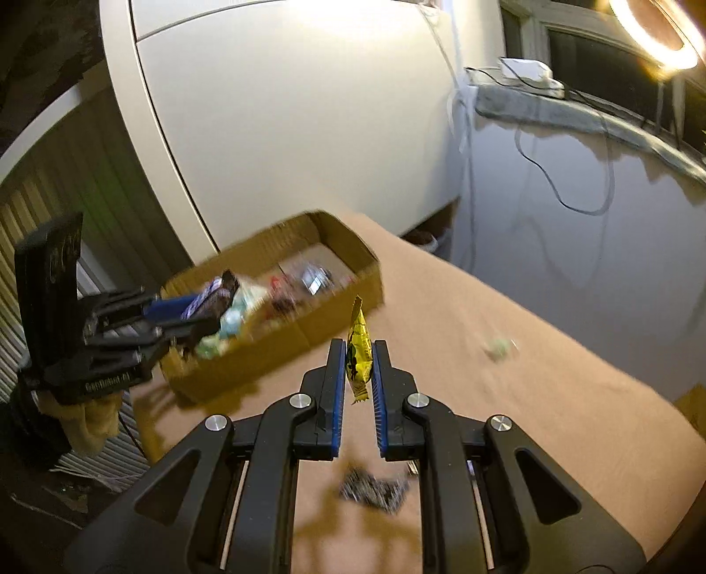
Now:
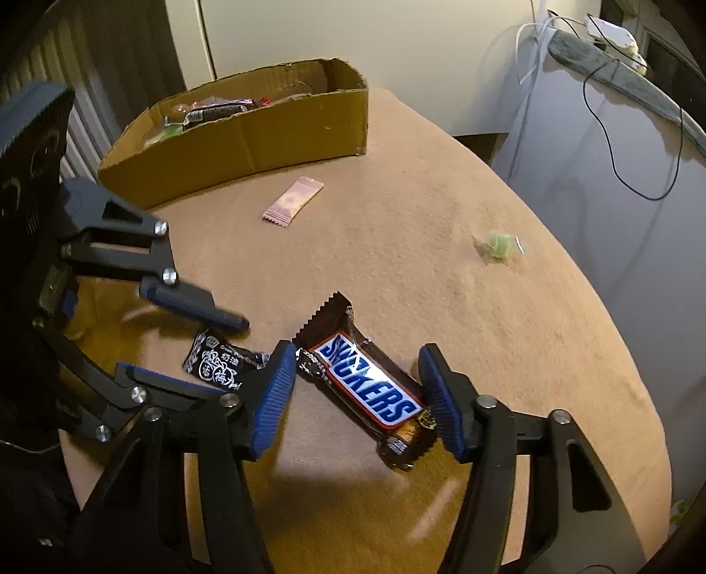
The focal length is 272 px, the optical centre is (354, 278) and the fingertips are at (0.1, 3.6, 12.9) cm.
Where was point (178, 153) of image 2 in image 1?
[249, 355]
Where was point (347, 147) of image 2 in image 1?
[372, 305]
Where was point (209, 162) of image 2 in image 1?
[276, 353]
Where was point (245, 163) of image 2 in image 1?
[303, 345]
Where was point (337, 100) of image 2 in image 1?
[362, 281]
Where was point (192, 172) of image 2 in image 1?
[262, 363]
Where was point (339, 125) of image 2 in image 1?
[365, 295]
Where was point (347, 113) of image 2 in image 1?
[369, 286]
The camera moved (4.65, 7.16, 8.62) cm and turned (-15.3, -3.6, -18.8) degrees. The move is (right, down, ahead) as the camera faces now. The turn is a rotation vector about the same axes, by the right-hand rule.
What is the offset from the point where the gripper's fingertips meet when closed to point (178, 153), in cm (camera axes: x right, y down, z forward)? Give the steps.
Same point in image 1: (249, 355)
Lens distortion: too large to triangulate
Estimated depth: about 16.5 cm
Right of the camera: about -14.0 cm
Down from the camera: about -9.9 cm
From the fingertips = (right, down, depth) - fingertips = (-14.0, -9.9, 16.5) - (0.1, 3.6, 12.9) = (-14.1, -13.5, 3.6) cm
Is that point where the fingertips would close? no
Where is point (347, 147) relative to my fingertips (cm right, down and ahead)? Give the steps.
Same point in image 1: (372, 305)
Lens distortion: too large to triangulate
Estimated depth: about 21.4 cm
Right of the camera: about -0.6 cm
Down from the camera: about -11.2 cm
From the fingertips = (right, down, depth) - fingertips = (-0.6, -11.2, 21.4) - (0.1, 3.6, 12.9) = (-0.7, -14.8, 8.5) cm
Is that point where the fingertips would close? no
